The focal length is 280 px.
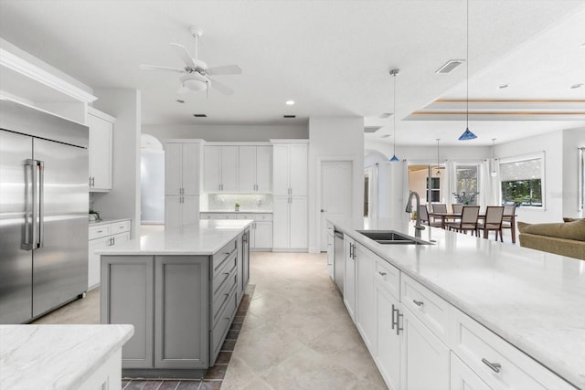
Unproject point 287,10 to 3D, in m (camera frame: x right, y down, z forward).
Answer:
(-0.04, -1.60, 2.41)

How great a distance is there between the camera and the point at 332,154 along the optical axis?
5785 millimetres

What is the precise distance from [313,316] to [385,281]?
4.58 ft

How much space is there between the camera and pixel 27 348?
0.58 metres

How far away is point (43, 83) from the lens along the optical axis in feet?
8.96

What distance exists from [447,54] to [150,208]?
31.1ft

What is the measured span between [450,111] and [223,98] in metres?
4.55

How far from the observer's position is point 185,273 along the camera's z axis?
1806mm

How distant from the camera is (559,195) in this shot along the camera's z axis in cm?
691

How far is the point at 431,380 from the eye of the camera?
1139 mm

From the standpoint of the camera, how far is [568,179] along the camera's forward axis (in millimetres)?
6824

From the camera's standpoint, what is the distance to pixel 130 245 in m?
1.93

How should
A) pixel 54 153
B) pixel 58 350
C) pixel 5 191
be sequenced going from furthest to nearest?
pixel 54 153 > pixel 5 191 > pixel 58 350

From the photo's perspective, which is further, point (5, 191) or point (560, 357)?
point (5, 191)

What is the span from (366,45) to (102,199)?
420cm

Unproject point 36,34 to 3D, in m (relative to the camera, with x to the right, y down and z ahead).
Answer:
(-2.60, -1.63, 2.82)

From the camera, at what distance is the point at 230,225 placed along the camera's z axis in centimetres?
325

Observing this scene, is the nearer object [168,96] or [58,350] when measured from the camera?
[58,350]

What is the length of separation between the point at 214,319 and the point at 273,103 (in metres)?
4.01

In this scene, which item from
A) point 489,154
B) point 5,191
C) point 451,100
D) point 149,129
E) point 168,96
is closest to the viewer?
point 5,191

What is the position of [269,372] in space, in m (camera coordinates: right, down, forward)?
(-0.16, 1.24, 1.94)

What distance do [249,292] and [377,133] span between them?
574cm

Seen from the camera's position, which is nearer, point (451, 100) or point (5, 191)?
point (5, 191)
